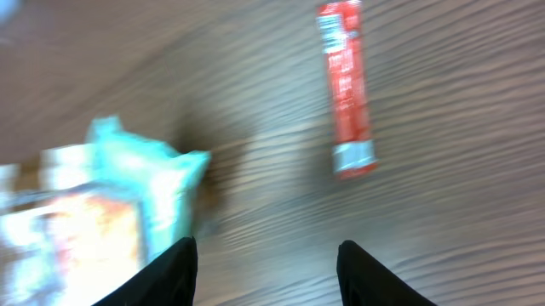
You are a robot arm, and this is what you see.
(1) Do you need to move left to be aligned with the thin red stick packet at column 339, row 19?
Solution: No.
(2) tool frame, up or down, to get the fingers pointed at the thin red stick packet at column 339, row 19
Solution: Up.
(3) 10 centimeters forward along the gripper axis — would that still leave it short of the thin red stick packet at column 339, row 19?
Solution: Yes.
